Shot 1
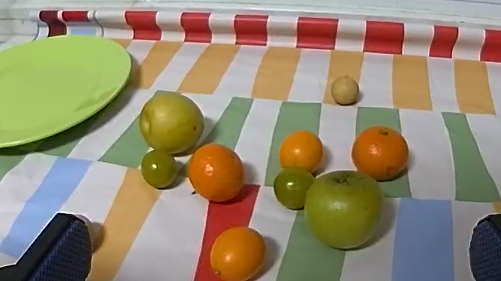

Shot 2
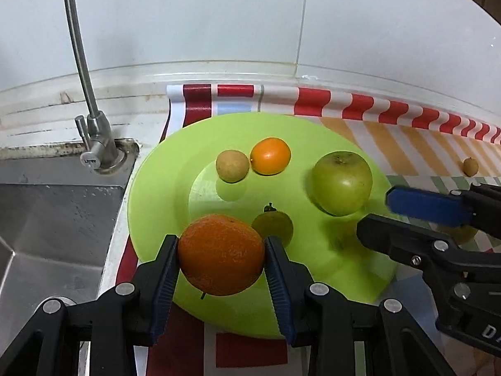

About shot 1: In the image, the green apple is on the right.
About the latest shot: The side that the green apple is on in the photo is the right.
